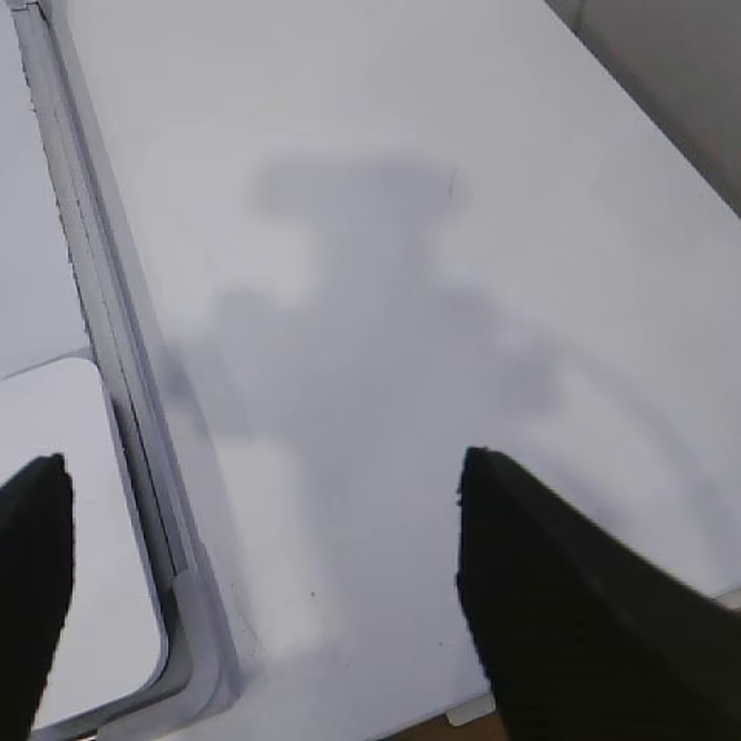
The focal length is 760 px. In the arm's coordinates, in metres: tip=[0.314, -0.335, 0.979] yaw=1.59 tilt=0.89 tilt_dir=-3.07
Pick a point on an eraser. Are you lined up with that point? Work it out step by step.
Eraser: at (81, 425)
Where the gripper would land, going straight down: (286, 628)
Error right in the image: about -0.083 m
Error up in the image: about 0.081 m
Image right, in the arm's axes = (cos(yaw), sin(yaw)) = (cos(1.59), sin(1.59)) = (-0.019, 1.000)
Image up, in the arm's axes = (-sin(yaw), cos(yaw)) = (-1.000, -0.019)
Move = error right * image right + error up * image up = -0.083 * (-0.019, 1.000) + 0.081 * (-1.000, -0.019) = (-0.079, -0.085) m
New position = tip + move = (0.314, -0.335) + (-0.079, -0.085) = (0.235, -0.420) m
Length of the move = sqrt((-0.079)^2 + (-0.085)^2) = 0.116 m
Lined up (within 0.02 m)? 0.116 >= 0.02, so no
